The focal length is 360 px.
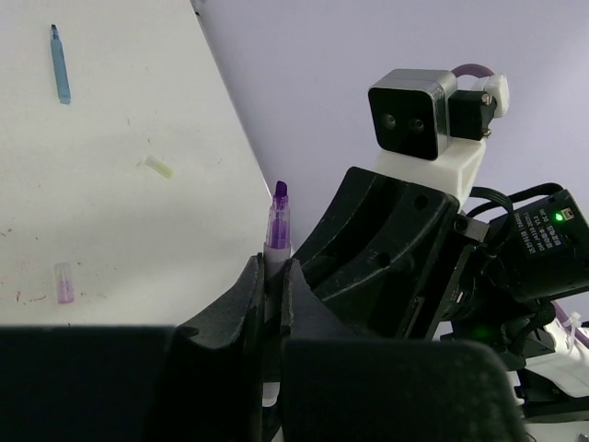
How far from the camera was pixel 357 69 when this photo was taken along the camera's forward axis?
68.9cm

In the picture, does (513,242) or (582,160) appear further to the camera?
(582,160)

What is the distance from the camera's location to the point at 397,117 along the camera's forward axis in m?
0.193

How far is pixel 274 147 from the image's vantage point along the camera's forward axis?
0.793m

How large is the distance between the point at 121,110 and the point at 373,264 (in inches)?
17.81

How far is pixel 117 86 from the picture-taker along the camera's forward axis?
0.490m

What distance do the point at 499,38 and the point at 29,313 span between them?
74.1 cm

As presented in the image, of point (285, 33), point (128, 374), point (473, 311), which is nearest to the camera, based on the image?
point (128, 374)

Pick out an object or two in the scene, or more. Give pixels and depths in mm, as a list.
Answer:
- blue pen [60,64]: 418 mm
- purple-tinted cap [63,282]: 349 mm
- yellowish cap [158,168]: 507 mm

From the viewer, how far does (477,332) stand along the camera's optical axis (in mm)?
272

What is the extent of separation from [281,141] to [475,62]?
15.43 inches

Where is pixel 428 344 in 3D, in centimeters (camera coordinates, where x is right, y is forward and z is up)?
(1.3, 3.5, -1.2)

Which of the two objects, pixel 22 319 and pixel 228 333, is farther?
pixel 22 319

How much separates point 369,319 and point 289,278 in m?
0.075

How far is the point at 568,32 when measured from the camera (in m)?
0.549

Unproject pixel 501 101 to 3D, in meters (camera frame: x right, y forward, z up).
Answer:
(0.104, 0.179, 0.061)

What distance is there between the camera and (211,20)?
79.9 centimetres

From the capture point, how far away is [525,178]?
0.607 meters
